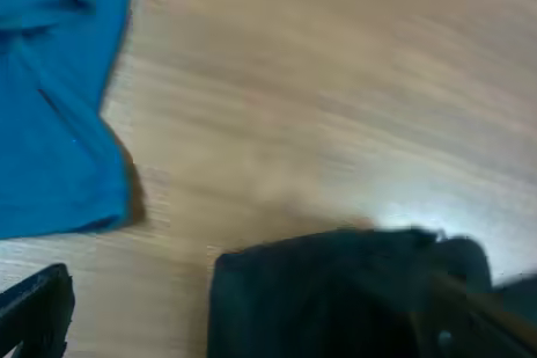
Question: So is the garment @ x=1, y=12 left of the fingers, or right of them?
Answer: left

Question: Distance from the jaw tips to the garment @ x=1, y=12 along the approach axis?
Answer: roughly 18.2 centimetres

Question: Point the gripper at the garment @ x=1, y=12: going by the camera picture, up or down?
Answer: up

